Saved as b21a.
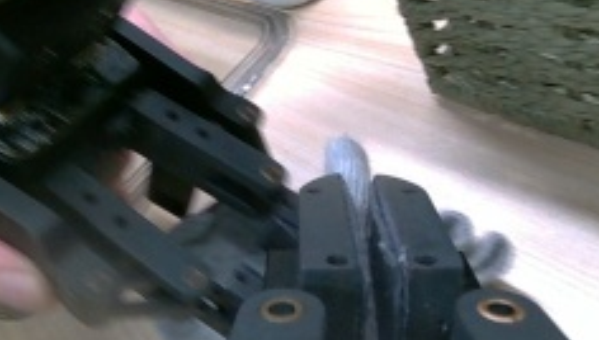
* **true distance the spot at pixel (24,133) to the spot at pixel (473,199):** 133 mm.
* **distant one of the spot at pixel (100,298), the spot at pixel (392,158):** The spot at pixel (392,158).
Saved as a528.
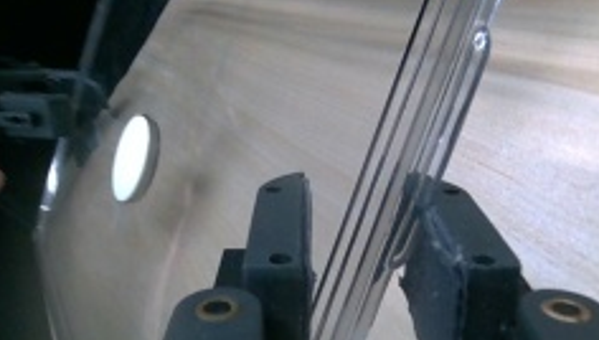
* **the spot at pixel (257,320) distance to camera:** 67 mm.
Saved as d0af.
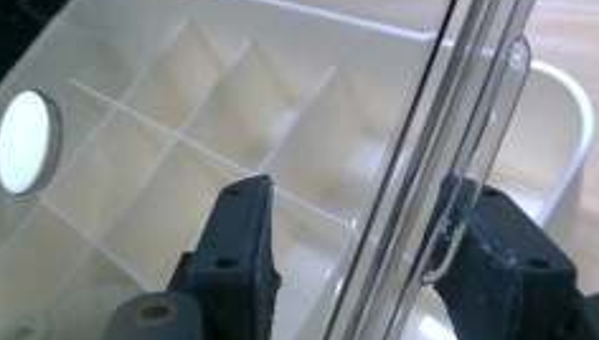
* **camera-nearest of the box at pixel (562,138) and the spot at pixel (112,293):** The box at pixel (562,138).
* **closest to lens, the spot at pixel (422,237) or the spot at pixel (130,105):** The spot at pixel (422,237).
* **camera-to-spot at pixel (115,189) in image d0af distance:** 300 mm.
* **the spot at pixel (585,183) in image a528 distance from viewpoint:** 112 mm.
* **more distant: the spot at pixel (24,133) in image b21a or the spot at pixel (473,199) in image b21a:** The spot at pixel (473,199) in image b21a.
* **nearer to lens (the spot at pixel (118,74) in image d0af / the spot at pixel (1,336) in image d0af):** The spot at pixel (1,336) in image d0af.
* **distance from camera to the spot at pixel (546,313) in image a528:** 66 mm.
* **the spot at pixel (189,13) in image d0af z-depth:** 302 mm.
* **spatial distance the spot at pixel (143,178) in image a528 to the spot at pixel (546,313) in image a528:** 242 mm.
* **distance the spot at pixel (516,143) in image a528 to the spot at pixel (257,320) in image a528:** 86 mm.
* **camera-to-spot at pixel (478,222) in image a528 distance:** 82 mm.
